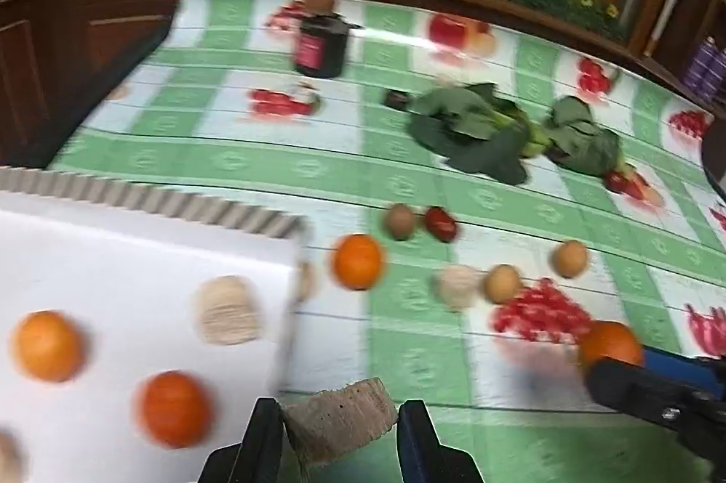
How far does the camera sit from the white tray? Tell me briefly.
That's 9.3 inches.
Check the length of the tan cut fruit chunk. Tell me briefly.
close to 1.2 inches
